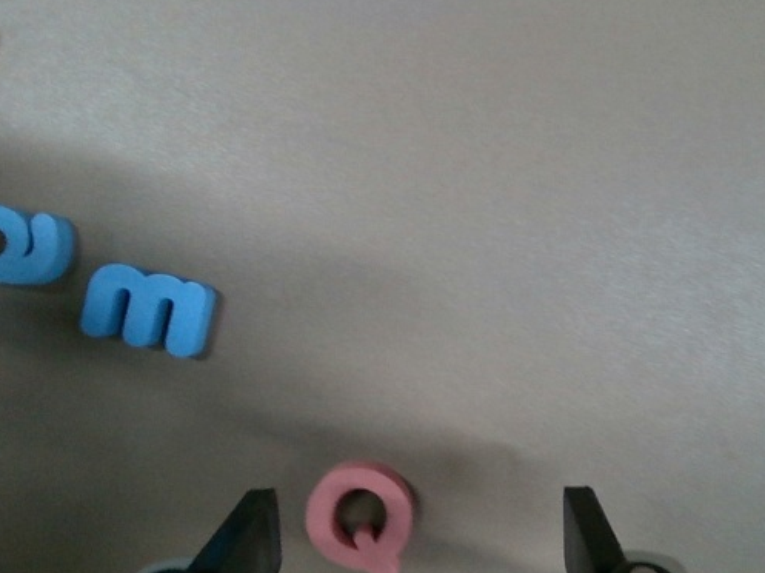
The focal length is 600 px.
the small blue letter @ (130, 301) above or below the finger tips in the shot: above
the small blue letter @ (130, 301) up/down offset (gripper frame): 5 cm up
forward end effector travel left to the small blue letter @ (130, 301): 3 cm
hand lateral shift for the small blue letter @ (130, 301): 9 cm to the left
